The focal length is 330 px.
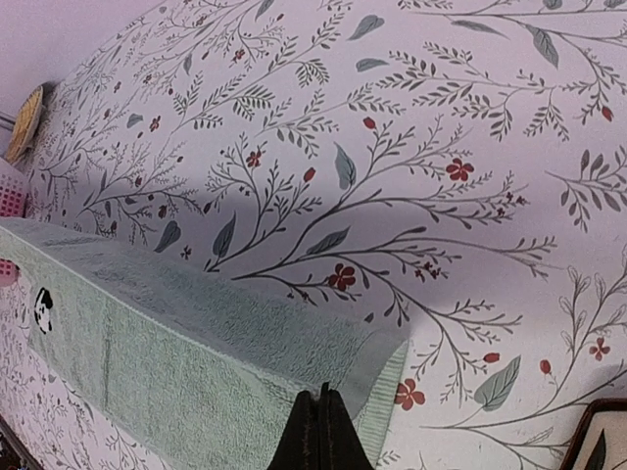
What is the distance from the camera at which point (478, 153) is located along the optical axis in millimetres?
170

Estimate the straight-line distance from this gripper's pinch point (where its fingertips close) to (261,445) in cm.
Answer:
12.3

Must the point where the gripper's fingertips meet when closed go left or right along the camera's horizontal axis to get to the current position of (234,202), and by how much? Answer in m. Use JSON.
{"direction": "left", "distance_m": 0.058}

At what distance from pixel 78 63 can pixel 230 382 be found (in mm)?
624

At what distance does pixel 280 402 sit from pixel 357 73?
213 millimetres

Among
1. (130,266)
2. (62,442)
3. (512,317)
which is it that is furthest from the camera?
(62,442)

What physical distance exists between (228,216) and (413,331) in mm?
145

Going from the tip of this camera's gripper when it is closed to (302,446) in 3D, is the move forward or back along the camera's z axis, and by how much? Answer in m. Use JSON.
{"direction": "back", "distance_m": 0.030}

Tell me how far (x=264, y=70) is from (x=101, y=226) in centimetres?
22.8

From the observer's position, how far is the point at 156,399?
22.2 centimetres

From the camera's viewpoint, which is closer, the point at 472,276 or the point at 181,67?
the point at 472,276

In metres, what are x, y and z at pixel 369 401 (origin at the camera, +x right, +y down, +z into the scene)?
(0.030, 0.094, 0.168)

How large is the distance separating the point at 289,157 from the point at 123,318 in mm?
188

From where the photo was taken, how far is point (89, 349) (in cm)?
27.0

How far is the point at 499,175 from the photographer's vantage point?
0.163m

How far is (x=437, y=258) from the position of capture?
16.9 centimetres

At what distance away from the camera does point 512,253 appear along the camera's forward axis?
0.153m

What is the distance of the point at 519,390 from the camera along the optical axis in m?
0.137

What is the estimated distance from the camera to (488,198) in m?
0.163

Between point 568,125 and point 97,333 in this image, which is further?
point 97,333

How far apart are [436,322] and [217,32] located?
0.321m

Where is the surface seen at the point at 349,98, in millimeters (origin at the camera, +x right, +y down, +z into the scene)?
(23, -89, 210)

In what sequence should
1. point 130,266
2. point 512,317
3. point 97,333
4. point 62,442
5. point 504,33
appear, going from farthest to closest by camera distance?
point 62,442, point 97,333, point 130,266, point 504,33, point 512,317

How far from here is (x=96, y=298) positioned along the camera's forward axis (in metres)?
0.258

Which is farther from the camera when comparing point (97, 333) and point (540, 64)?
point (97, 333)

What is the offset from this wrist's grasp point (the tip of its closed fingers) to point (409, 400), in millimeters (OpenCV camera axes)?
(49, 38, 66)

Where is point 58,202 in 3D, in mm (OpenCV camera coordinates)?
(-356, -42, 368)
